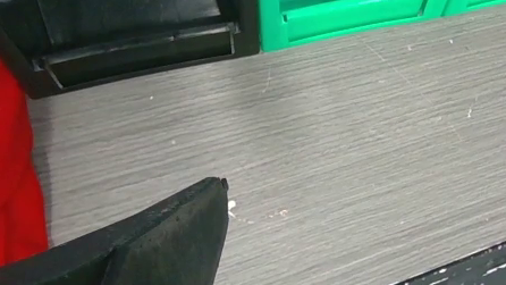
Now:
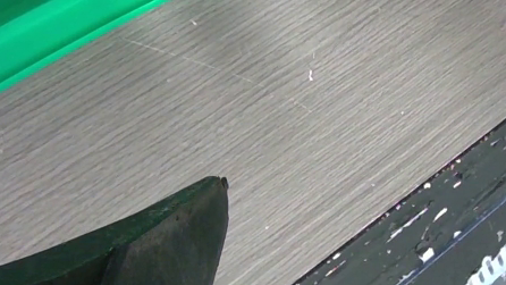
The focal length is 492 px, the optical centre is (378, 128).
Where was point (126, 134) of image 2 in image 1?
[339, 109]
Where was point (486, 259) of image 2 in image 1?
out of view
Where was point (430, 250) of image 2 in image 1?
out of view
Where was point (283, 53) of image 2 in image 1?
[456, 90]
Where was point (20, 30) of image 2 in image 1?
[338, 8]
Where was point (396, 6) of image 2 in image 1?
out of view
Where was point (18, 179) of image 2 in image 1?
[264, 115]
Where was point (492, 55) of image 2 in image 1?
out of view
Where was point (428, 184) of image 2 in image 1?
out of view
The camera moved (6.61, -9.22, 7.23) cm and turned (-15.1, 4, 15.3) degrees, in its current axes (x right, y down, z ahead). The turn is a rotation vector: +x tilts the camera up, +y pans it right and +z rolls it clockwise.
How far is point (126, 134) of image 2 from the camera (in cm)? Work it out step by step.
Same point in image 1: (339, 109)
Lens distortion: small
Corrected for the turn = (339, 109) rotated by (15.1, -4, -15.3) degrees = (280, -8)
Shift in x = 280 - 126 = 154 px
Pixels from centre = 280 - 378 = -98 px
Depth = (focal length * move right - pixels from centre * move ahead) / shift = (492 * 6.61 - (-98) * 7.23) / 154 = (3252.12 - (-708.54)) / 154 = 3960.66 / 154 = 25.7 cm
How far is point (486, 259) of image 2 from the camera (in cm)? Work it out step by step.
Same point in image 1: out of view, so can't triangulate
Estimated depth ≈ 40.6 cm
